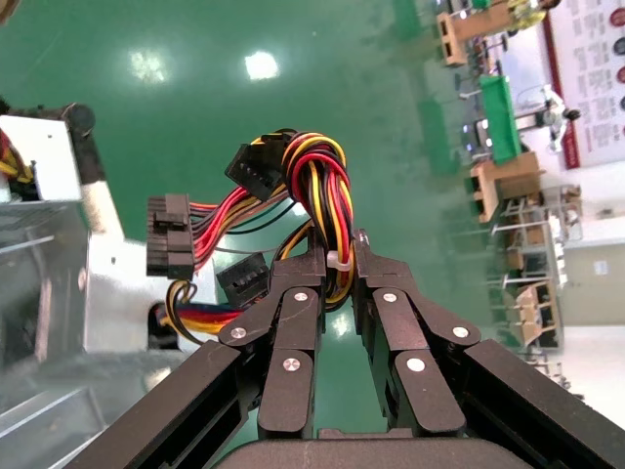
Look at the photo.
Q1. Determine the distance from pixel (612, 259) to pixel (556, 399).
[1] 11.80 m
[2] 7.48 m
A1. [2] 7.48 m

Q2. Determine the distance from pixel (142, 89) to pixel (42, 147).
[1] 1.37 m
[2] 0.78 m
A2. [1] 1.37 m

Q3. Determine the distance from pixel (520, 85) to pixel (540, 146).
[1] 0.69 m
[2] 1.07 m
A3. [2] 1.07 m

